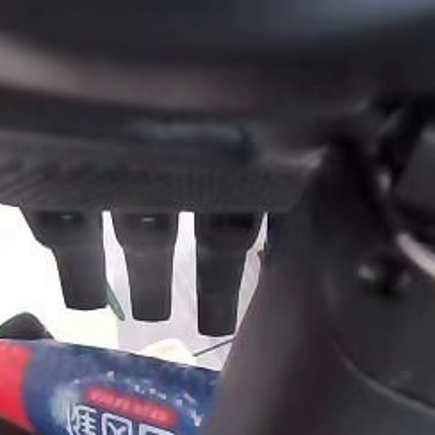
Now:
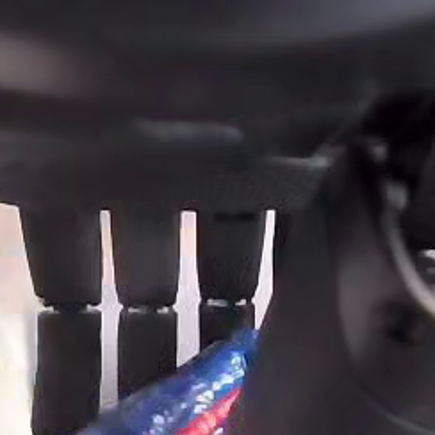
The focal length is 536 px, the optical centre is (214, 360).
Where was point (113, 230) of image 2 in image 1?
on the gripper
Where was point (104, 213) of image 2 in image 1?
on the gripper
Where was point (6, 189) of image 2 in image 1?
on the gripper
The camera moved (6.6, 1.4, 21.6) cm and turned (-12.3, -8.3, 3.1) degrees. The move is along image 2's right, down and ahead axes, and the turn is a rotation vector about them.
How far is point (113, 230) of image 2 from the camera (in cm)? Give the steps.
In image 1: it moves with the camera, so can't triangulate
Estimated depth ≈ 5.9 cm
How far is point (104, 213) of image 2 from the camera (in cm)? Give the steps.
In image 1: it moves with the camera, so can't triangulate
Estimated depth ≈ 5.8 cm
